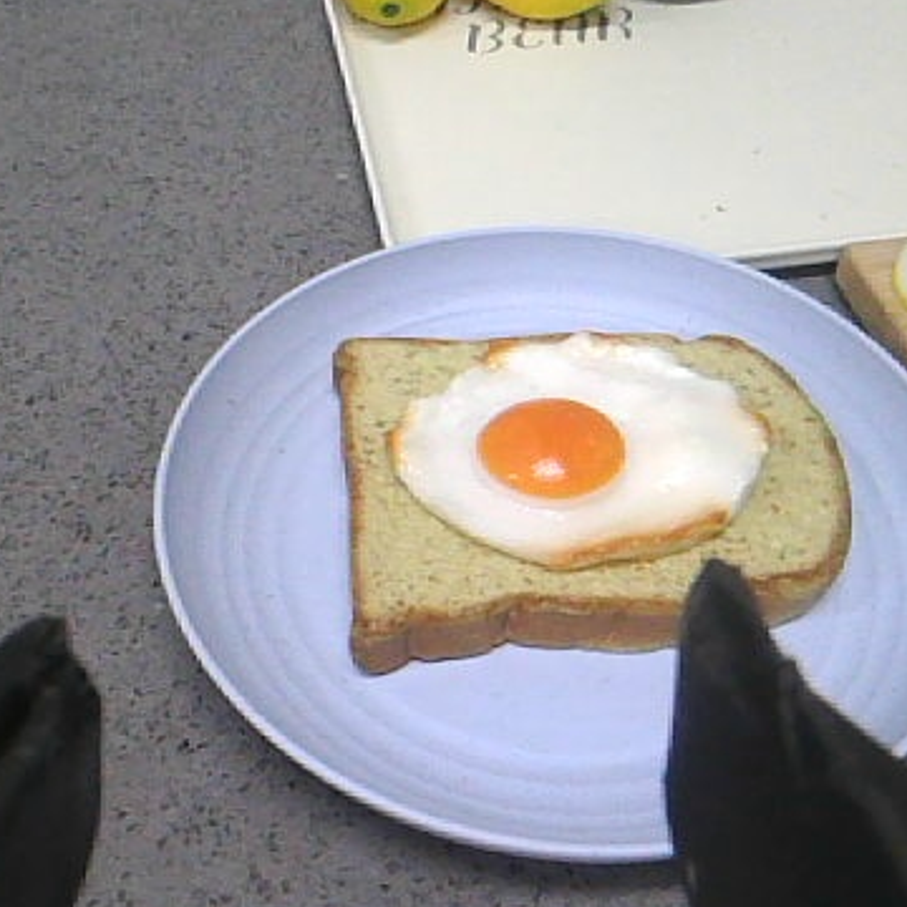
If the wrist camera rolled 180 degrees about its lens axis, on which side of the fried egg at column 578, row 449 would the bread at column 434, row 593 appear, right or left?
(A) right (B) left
A
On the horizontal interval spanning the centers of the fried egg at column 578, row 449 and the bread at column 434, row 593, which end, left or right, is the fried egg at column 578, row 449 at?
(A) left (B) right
B
